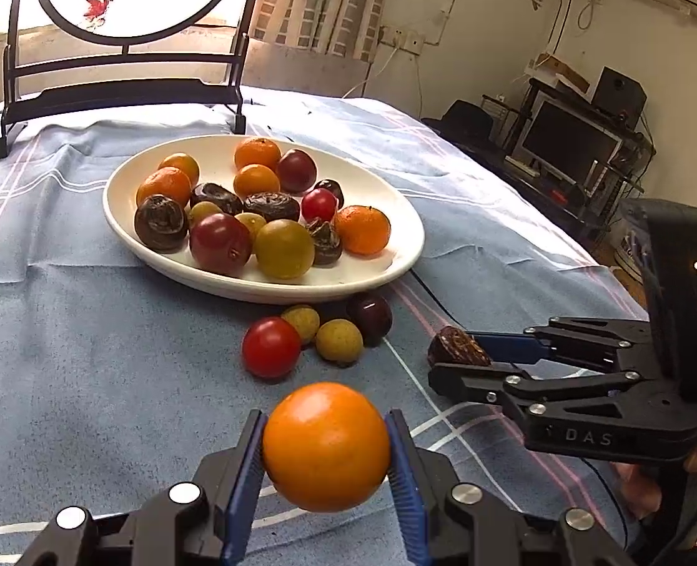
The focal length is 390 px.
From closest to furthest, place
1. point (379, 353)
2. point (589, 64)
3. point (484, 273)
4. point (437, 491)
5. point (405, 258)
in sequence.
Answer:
1. point (437, 491)
2. point (379, 353)
3. point (405, 258)
4. point (484, 273)
5. point (589, 64)

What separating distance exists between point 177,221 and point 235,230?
0.151 ft

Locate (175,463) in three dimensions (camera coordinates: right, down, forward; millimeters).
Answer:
(-74, 76, 139)

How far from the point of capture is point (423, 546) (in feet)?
0.206

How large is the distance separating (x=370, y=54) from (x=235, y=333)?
3.897ft

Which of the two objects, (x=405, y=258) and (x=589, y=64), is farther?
(x=589, y=64)

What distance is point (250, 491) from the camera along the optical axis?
0.266 feet

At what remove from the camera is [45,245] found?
8.24 inches

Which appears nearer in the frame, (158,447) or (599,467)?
(158,447)

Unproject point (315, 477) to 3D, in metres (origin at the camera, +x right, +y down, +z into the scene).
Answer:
(-0.008, 0.049, 0.088)

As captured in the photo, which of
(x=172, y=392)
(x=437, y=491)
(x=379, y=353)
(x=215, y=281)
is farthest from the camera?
(x=379, y=353)

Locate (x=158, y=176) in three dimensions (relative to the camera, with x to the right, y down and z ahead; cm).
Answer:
(-13.7, -8.2, 25.1)

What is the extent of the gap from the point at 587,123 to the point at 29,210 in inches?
68.80

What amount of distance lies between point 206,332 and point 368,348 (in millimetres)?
97

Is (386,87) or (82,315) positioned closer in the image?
(82,315)

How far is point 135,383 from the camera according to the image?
0.161 m

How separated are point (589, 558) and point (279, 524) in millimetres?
122

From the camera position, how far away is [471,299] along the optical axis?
311 mm

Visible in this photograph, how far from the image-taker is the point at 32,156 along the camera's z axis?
12.40 inches

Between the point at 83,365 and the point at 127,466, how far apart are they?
0.060 metres

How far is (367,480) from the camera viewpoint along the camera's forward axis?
91 millimetres

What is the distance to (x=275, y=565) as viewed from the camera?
4.57 inches

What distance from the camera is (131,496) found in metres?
0.120
